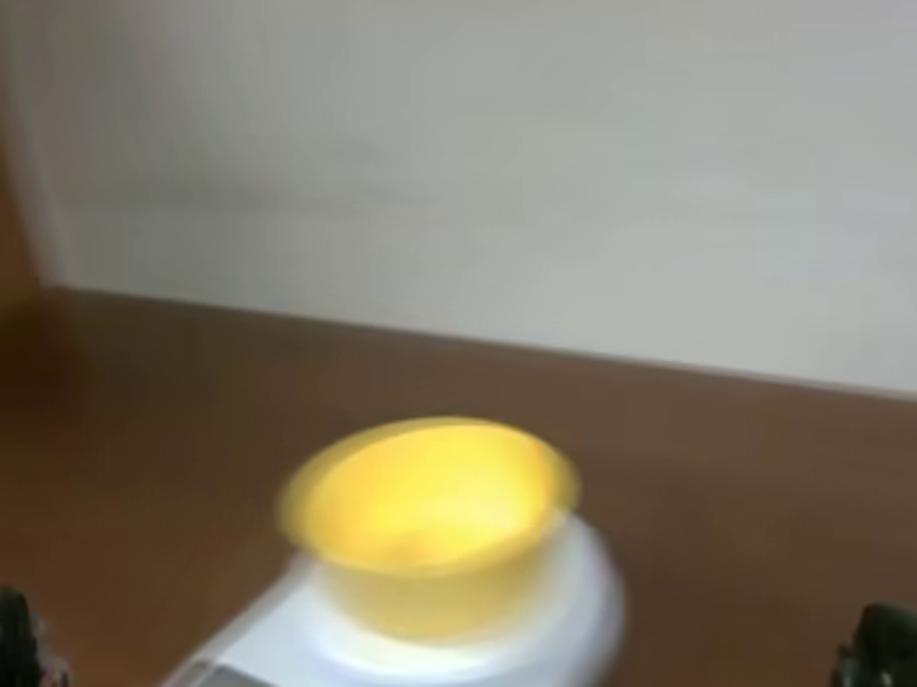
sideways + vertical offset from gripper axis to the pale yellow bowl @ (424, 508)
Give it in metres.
0.015 m to the left, 0.186 m down

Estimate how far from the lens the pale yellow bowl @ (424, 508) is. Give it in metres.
0.424 m

